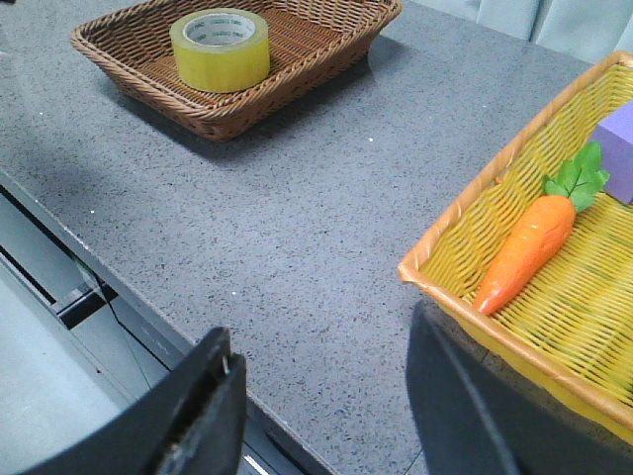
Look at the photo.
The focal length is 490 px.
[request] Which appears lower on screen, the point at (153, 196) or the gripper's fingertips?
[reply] The gripper's fingertips.
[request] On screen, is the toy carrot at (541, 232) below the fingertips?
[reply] No.
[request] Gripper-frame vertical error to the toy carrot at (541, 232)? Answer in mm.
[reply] down 69
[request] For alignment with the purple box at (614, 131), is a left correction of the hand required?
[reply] No.
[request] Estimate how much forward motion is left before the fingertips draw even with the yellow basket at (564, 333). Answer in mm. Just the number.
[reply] 215
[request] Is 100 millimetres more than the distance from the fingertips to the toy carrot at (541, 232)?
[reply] No.
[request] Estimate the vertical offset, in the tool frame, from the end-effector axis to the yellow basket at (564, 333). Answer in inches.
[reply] down 5.1
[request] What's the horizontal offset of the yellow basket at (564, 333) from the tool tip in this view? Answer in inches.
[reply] right 7.1
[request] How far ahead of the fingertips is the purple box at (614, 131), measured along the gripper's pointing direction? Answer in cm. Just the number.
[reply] 33.0
